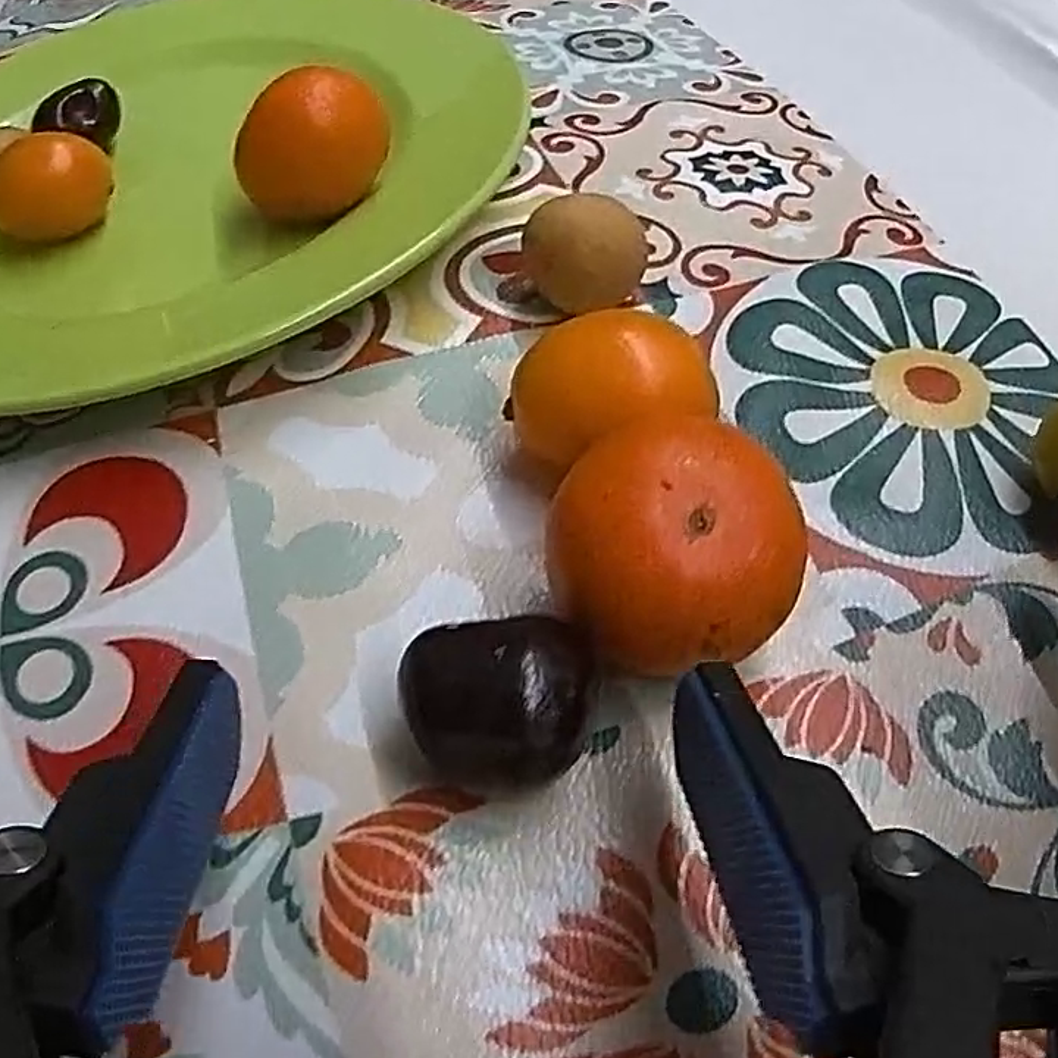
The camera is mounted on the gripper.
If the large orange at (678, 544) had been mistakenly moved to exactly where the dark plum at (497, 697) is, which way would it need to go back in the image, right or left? Right.
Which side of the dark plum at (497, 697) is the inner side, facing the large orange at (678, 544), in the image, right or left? Right.
